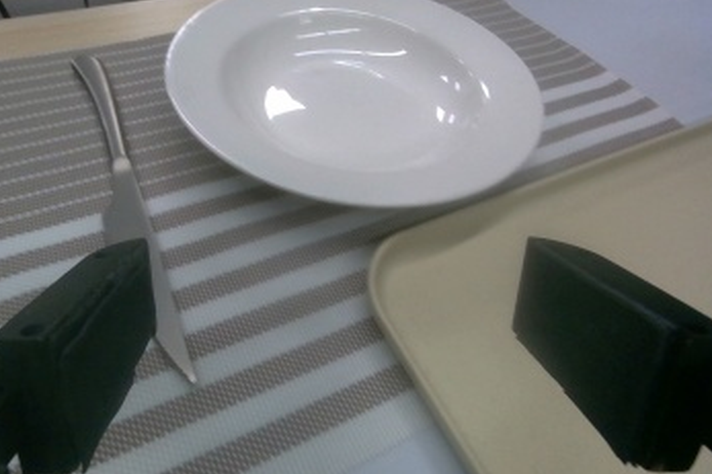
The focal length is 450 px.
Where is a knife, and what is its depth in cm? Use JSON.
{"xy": [126, 206], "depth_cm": 22.0}
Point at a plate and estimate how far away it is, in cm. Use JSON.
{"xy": [353, 87], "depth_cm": 28.8}
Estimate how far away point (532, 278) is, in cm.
8.8
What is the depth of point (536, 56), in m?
0.338
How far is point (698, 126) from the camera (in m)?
0.283
